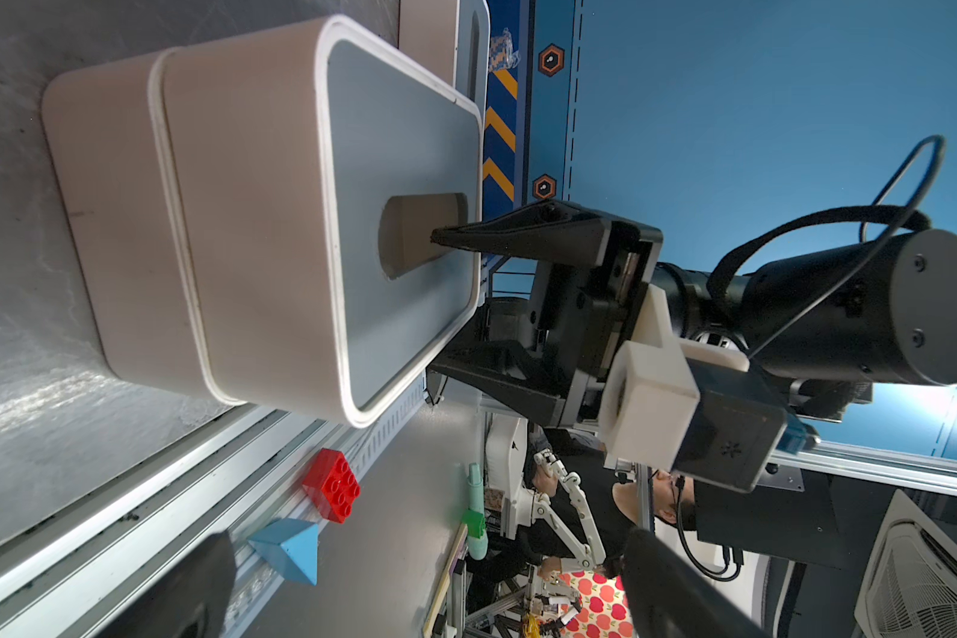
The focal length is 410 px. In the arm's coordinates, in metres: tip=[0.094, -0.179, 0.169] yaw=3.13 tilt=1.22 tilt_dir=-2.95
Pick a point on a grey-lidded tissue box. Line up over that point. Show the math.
Grey-lidded tissue box: at (253, 221)
Going straight down, the gripper lands at: (25, 426)
Offset right in the image ~ 0.028 m
Offset up in the image ~ 0.069 m
Image right, in the arm's axes = (cos(yaw), sin(yaw)) = (cos(3.13), sin(3.13)) = (-1.000, 0.012)
Image up, in the arm's axes = (-sin(yaw), cos(yaw)) = (-0.012, -1.000)
Move = offset right * image right + offset up * image up = 0.028 * (-1.000, 0.012) + 0.069 * (-0.012, -1.000) = (-0.029, -0.069) m
Target = tip + move = (0.094, -0.179) + (-0.029, -0.069) = (0.065, -0.248) m
Length of the move = sqrt((-0.029)**2 + (-0.069)**2) = 0.075 m
Lined up before the move (within 0.02 m)? 0.075 >= 0.02, so no
